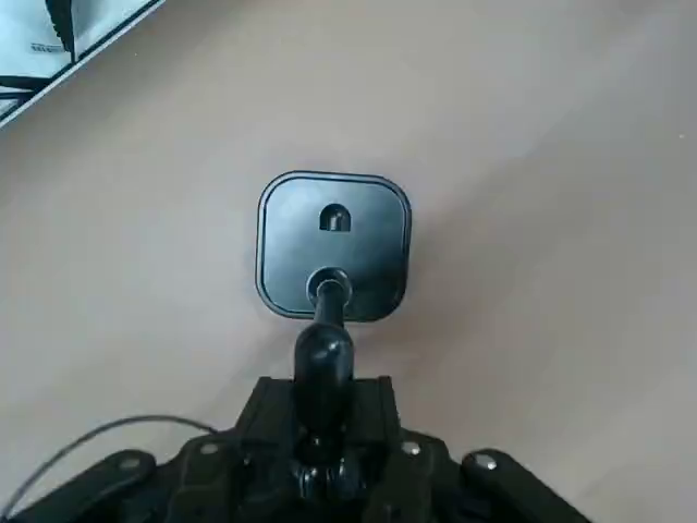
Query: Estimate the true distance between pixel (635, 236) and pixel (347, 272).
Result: around 10.2 in
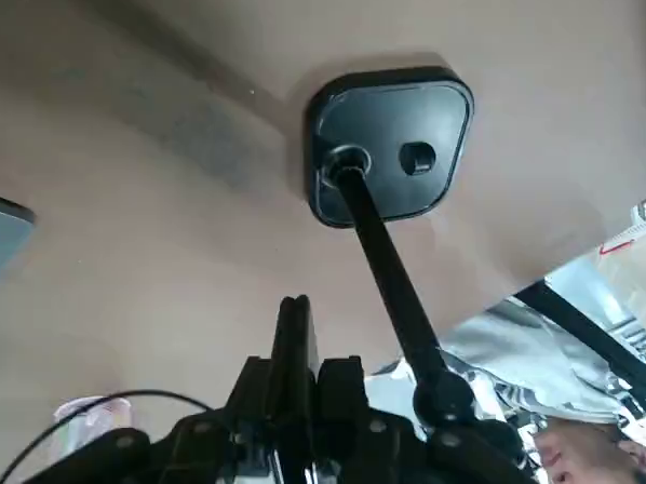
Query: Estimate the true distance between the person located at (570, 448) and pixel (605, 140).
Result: around 23.0 in
